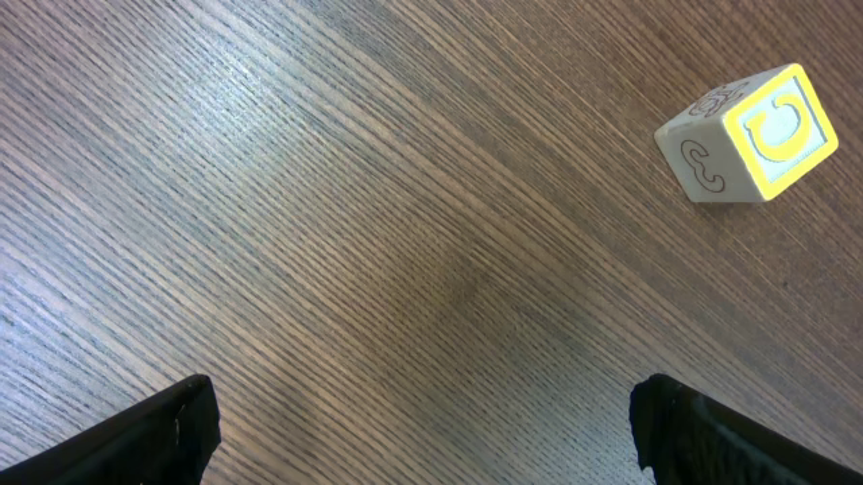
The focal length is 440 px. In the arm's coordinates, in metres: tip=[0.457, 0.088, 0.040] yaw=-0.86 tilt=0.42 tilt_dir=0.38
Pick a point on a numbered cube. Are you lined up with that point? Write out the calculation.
Numbered cube: pixel (750, 136)
Going straight down, the gripper lands at: (407, 333)
Gap right in the picture ≈ 0.097 m
Gap up in the picture ≈ 0.064 m
Picture right, in the arm's axes = (cos(yaw), sin(yaw)) = (cos(-0.86), sin(-0.86)) = (0.652, -0.758)
Picture up, in the arm's axes = (-sin(yaw), cos(yaw)) = (0.758, 0.652)
Move = gap right × picture right + gap up × picture up = 0.097 × (0.652, -0.758) + 0.064 × (0.758, 0.652) = (0.112, -0.032) m
Goal = tip + move = (0.457, 0.088) + (0.112, -0.032) = (0.569, 0.056) m
Distance to move = √(0.112² + (-0.032)²) = 0.116 m
Lined up (within 0.02 m)? 0.116 ≥ 0.02, so no
